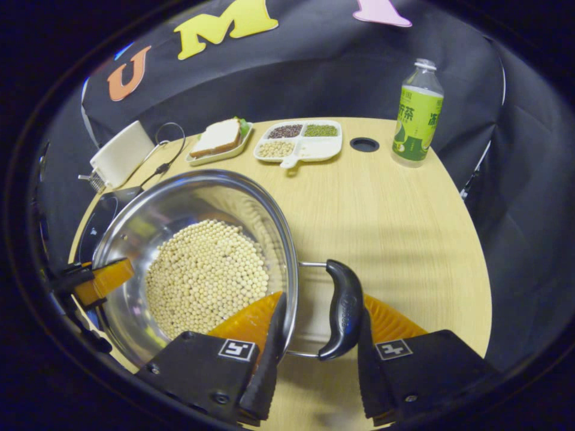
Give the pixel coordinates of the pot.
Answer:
(169, 197)

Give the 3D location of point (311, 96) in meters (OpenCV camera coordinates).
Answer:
(0.059, -0.411, 0.480)

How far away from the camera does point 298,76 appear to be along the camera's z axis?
42.5cm

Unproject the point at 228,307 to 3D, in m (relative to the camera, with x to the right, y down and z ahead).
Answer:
(-0.064, 0.106, 0.172)

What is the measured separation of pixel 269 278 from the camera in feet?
0.597

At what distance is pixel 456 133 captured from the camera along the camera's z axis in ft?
1.329

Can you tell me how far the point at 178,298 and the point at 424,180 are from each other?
0.391 m

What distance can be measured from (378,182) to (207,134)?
39.7 centimetres

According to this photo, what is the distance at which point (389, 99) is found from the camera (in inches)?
16.87

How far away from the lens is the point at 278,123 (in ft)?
1.340

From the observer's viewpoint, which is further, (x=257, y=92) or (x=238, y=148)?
(x=257, y=92)

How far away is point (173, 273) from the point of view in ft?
0.678

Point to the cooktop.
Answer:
(100, 215)

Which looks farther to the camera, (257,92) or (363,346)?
(257,92)

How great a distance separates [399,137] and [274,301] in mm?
299

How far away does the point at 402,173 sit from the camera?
0.258 metres

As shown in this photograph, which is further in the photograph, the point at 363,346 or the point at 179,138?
the point at 179,138

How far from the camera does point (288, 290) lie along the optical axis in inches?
4.48

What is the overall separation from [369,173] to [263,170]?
0.577 ft
